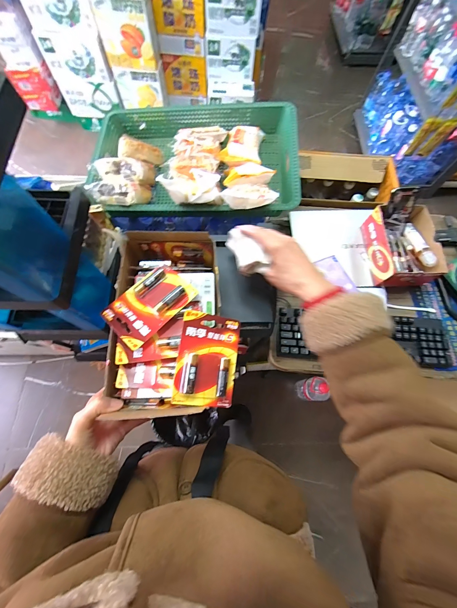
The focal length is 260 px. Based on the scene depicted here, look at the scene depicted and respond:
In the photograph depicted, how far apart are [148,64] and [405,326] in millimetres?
1672

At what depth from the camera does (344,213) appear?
2.468ft

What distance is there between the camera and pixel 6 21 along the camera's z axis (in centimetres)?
119.0

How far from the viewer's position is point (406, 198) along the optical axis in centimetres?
65.2

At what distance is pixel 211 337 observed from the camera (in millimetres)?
355

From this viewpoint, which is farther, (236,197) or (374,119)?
(374,119)

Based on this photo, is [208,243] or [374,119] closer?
[208,243]

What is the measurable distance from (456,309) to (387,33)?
2016 millimetres

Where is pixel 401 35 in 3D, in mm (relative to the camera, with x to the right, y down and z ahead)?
(889, -1381, 1354)

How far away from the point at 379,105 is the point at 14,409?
2537mm

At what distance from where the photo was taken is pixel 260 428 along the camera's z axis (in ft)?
4.129

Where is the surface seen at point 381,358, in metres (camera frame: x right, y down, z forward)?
(0.179, 0.064, 0.308)

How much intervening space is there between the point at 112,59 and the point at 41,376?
63.63 inches

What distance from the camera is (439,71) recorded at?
47.29 inches

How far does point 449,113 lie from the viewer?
1158mm

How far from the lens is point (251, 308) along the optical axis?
47.8cm

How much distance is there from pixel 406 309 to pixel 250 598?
2.425 ft

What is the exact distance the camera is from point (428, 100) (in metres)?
1.280

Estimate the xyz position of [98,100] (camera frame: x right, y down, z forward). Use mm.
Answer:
(-748, -1169, 1510)

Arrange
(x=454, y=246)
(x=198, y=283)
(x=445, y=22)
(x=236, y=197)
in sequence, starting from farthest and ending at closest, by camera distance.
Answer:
1. (x=445, y=22)
2. (x=454, y=246)
3. (x=236, y=197)
4. (x=198, y=283)

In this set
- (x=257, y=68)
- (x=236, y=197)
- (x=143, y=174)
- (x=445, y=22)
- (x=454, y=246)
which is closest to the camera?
(x=236, y=197)

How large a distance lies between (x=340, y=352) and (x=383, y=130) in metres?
1.706

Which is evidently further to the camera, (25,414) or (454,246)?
(25,414)
